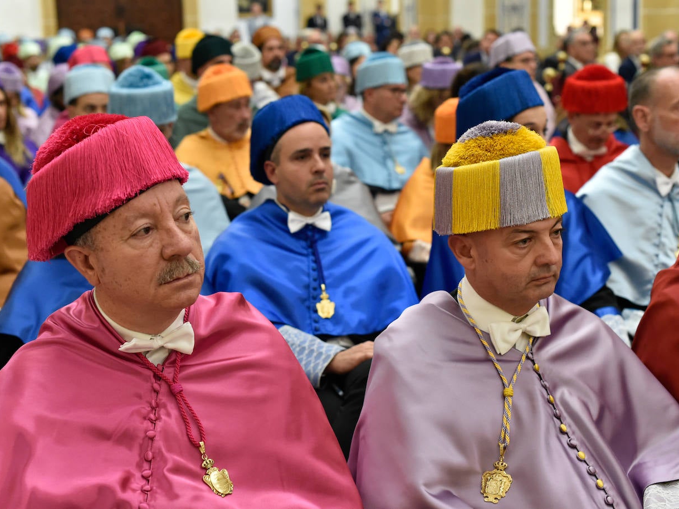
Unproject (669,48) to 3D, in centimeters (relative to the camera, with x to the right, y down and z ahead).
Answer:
(373, -233, 993)

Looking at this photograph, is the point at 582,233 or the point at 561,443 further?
the point at 582,233

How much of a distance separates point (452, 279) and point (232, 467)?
6.03ft

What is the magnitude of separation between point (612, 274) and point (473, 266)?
2094 millimetres

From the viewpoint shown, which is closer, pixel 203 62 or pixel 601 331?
pixel 601 331

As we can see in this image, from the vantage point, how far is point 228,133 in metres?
6.84

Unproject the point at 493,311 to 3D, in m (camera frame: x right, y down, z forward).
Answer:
(0.47, 0.17, 2.70)

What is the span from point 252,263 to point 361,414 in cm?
148

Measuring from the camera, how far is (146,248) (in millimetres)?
2423

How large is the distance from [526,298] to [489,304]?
0.43 feet

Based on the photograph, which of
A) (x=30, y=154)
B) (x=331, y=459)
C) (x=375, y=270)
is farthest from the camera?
(x=30, y=154)

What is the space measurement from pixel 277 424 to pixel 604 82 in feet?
13.7

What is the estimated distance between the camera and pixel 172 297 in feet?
7.99

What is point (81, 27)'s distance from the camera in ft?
82.2

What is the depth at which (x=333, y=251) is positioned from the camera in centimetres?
426

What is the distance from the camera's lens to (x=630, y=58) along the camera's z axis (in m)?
11.4

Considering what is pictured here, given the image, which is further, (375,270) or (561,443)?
(375,270)

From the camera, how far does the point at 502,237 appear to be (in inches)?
102

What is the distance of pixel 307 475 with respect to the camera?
8.32 ft

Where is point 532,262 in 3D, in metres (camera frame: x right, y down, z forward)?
(0.56, 0.02, 2.57)

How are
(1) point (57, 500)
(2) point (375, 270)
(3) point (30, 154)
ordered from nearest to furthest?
(1) point (57, 500) < (2) point (375, 270) < (3) point (30, 154)

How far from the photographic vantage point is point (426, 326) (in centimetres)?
268

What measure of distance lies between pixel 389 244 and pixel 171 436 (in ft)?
7.06
